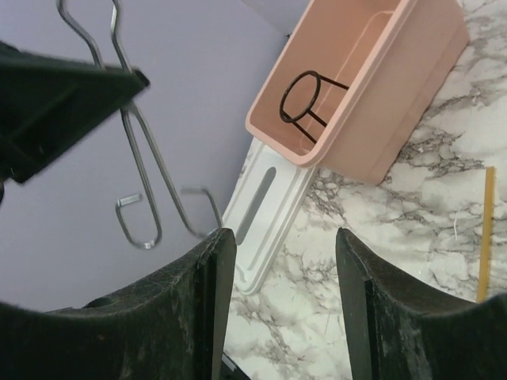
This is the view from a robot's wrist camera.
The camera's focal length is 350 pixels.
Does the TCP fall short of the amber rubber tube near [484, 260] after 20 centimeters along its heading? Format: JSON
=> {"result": false}
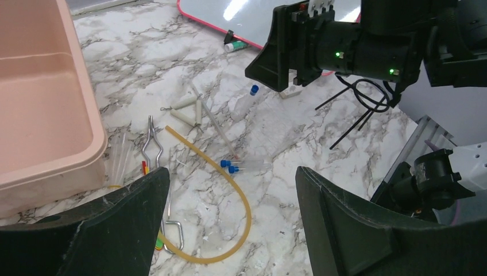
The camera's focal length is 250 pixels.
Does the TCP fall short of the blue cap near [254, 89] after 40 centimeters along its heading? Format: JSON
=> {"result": false}
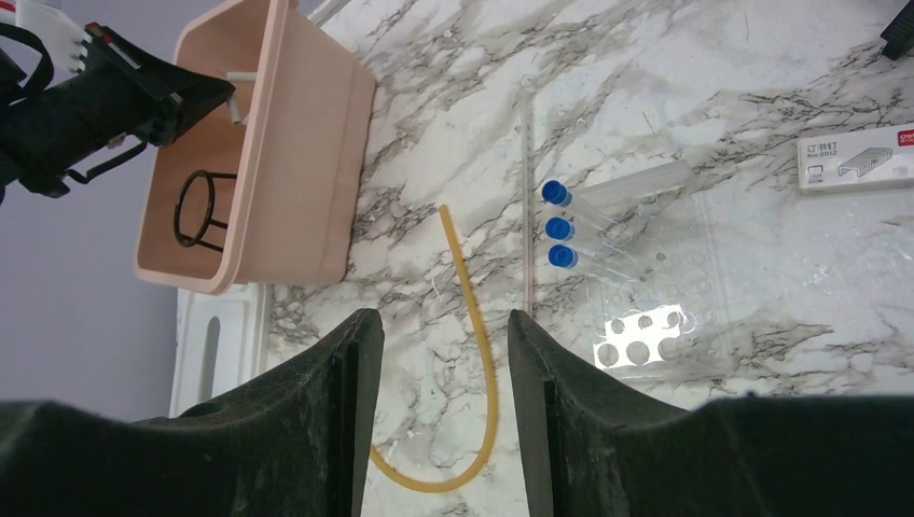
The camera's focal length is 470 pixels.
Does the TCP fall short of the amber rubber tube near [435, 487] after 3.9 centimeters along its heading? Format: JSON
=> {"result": false}
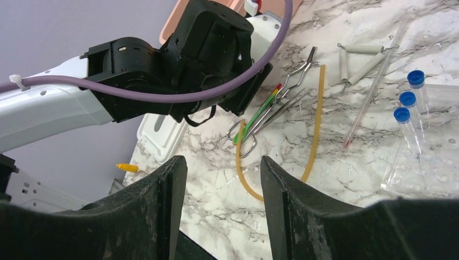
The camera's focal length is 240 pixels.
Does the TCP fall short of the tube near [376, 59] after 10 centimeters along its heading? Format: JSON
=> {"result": true}
